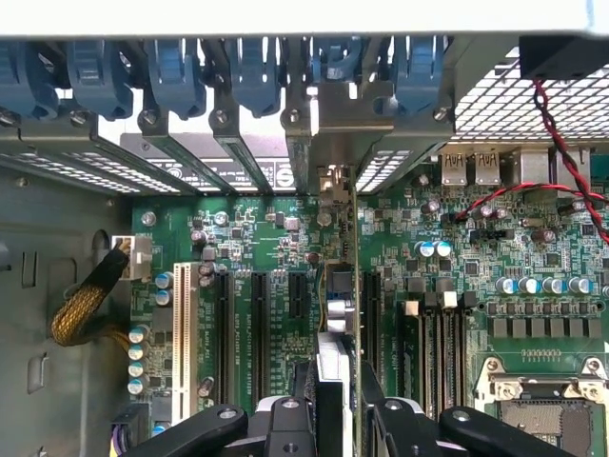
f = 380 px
The photo places the green motherboard seen at (476, 247) at a depth of 21.2 centimetres.
The spot at (518, 284) has a depth from the camera of 20.9 centimetres.
The distance from the camera to the spot at (465, 299) is 19.2 centimetres.
